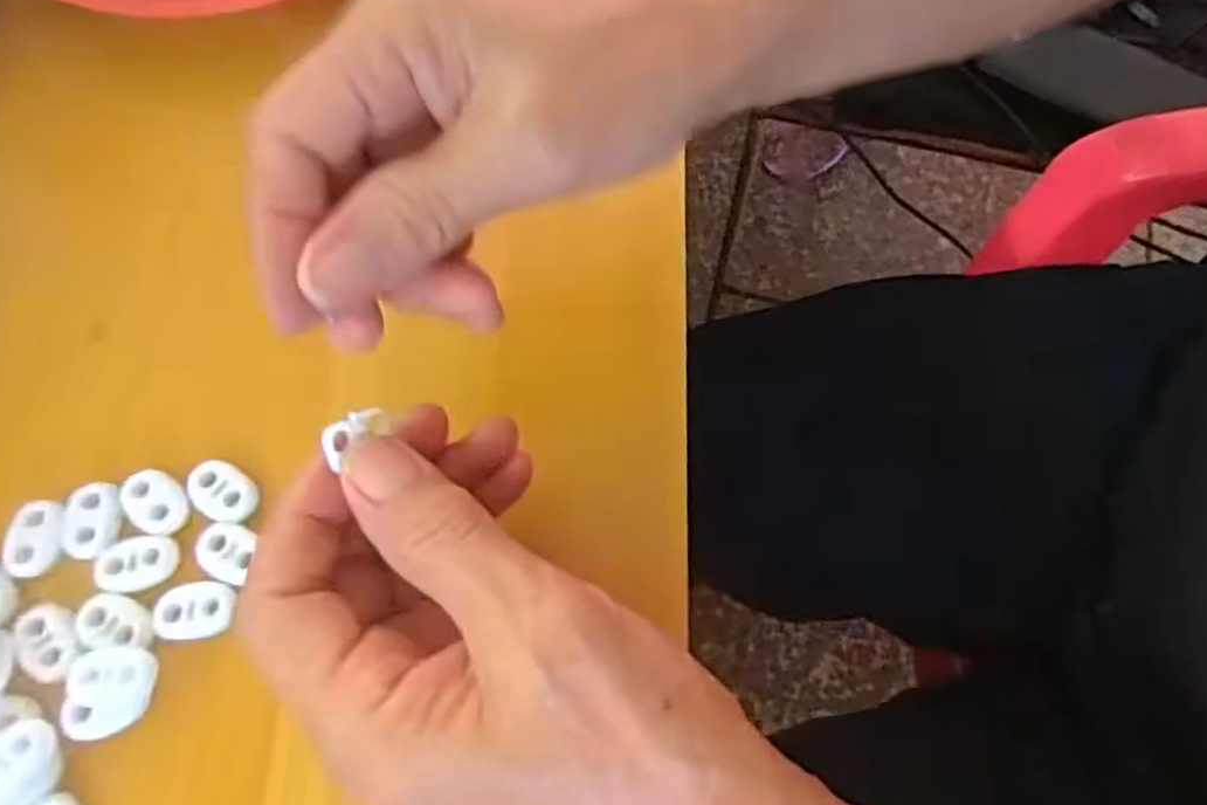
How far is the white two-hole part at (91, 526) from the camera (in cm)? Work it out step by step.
Endpoints: (91, 482), (91, 561)
Real size ≈ 2.3 cm
Size in the image = 561 − 482 = 79 px
Focal length ≈ 860 px
Distance = focal length × real size ÷ size in the image = 860 × 2.3 ÷ 79 = 25.0 cm
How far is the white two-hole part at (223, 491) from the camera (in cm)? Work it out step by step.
Endpoints: (186, 491), (259, 491)
Real size ≈ 2.2 cm
Size in the image = 259 − 186 = 73 px
Distance = focal length × real size ÷ size in the image = 860 × 2.2 ÷ 73 = 25.9 cm
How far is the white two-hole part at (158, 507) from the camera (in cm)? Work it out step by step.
Endpoints: (120, 503), (189, 503)
Real size ≈ 2.1 cm
Size in the image = 189 − 120 = 69 px
Distance = focal length × real size ÷ size in the image = 860 × 2.1 ÷ 69 = 26.2 cm
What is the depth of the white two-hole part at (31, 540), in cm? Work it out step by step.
Endpoints: (31, 501), (31, 579)
Real size ≈ 2.3 cm
Size in the image = 579 − 501 = 78 px
Distance = focal length × real size ÷ size in the image = 860 × 2.3 ÷ 78 = 25.4 cm
